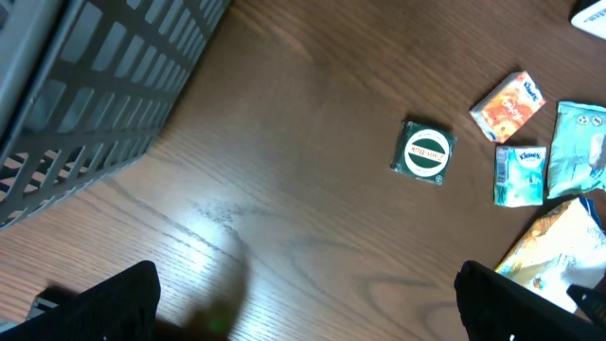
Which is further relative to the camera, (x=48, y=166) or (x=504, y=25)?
(x=504, y=25)

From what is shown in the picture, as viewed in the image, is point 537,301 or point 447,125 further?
point 447,125

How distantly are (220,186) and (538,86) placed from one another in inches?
16.78

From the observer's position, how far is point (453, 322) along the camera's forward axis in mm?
424

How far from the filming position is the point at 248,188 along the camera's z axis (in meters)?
0.379

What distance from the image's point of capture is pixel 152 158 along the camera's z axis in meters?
0.365

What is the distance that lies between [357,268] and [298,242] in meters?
0.086

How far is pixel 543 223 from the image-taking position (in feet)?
1.337

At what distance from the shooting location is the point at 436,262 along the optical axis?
16.19 inches

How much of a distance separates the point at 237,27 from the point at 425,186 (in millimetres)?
302

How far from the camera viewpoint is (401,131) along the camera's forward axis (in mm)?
385

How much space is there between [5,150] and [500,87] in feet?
1.450

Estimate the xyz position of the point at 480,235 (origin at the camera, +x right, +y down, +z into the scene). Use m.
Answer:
(0.237, 0.087, 0.412)

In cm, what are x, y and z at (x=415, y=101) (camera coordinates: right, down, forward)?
(13.7, -8.7, 38.3)

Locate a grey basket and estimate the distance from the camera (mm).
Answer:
(85, 85), 152 mm

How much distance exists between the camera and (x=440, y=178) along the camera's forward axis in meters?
0.372

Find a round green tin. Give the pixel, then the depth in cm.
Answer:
(426, 151), 36.5 cm

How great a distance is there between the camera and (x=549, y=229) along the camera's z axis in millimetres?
399
